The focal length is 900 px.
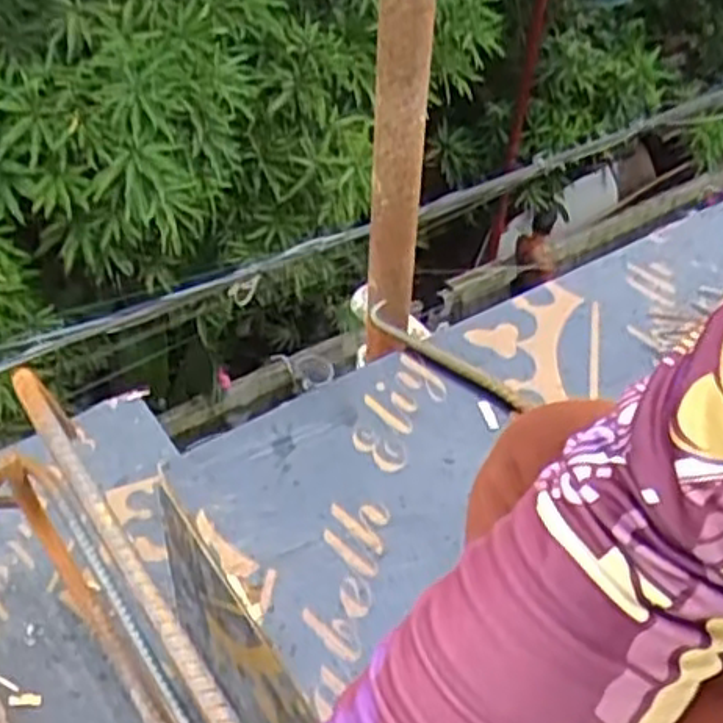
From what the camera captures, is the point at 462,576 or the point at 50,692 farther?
the point at 50,692

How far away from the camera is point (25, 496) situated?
2.482ft

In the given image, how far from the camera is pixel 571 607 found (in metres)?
0.32

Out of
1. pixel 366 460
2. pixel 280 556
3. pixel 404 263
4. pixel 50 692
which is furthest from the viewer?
pixel 404 263

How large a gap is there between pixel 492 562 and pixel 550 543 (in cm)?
2.6

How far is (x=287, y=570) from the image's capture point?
0.52m

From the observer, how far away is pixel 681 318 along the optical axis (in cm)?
67.9

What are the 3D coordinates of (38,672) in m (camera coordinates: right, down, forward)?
(-0.272, 0.261, 0.749)

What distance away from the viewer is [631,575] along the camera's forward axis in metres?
0.31

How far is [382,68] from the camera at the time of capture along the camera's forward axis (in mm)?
781

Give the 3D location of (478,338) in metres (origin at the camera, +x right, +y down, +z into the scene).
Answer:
(0.085, -0.016, 0.659)

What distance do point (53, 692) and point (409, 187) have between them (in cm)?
55.0

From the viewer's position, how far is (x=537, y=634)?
1.039ft

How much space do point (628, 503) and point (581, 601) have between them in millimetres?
38

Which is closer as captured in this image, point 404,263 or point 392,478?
point 392,478

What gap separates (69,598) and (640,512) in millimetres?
605

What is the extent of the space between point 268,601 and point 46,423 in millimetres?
215

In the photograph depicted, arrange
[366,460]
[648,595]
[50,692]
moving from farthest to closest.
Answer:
[50,692]
[366,460]
[648,595]

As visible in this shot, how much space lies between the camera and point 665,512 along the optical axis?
30.1 centimetres

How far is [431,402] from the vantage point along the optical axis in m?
0.62

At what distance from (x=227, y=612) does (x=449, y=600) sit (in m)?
0.23

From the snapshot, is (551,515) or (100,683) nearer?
(551,515)

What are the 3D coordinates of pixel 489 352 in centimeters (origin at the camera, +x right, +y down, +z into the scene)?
(9.1, -0.6, 64.8)
